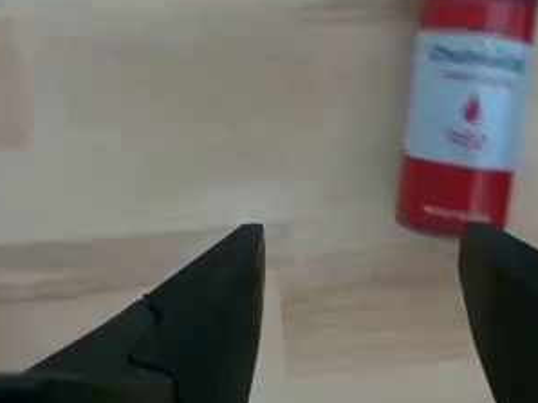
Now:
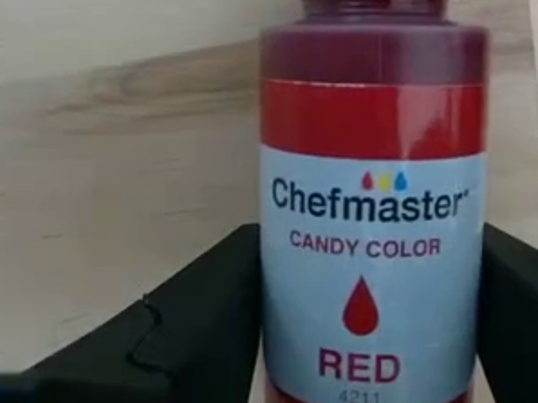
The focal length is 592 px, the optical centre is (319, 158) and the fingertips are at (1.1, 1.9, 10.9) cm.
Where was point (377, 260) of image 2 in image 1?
[483, 86]
